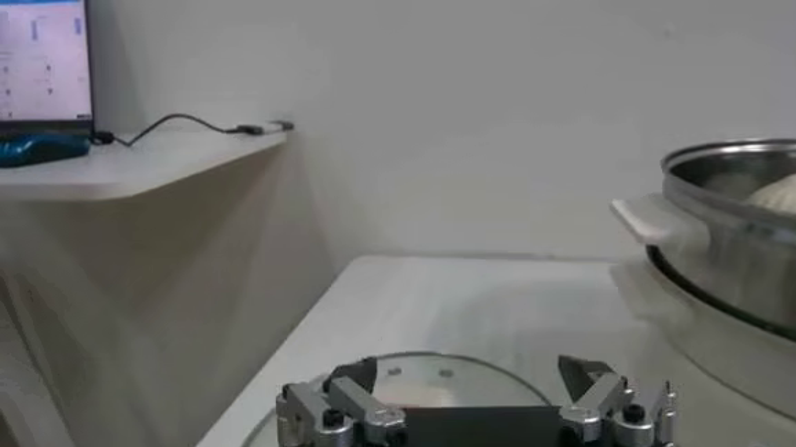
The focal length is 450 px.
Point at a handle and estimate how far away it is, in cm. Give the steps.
Pixel: (657, 222)
Edges: (616, 216), (704, 224)
Size in the image = sqrt((704 - 616)**2 + (224 - 216)**2) = 88 px
Actual size ~ 6.1 cm
Distance = focal length * actual size / size in the image = 450 * 6.1 / 88 = 31.2 cm
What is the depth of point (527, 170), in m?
0.684
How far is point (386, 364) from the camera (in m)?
0.477
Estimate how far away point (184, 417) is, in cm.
102.5
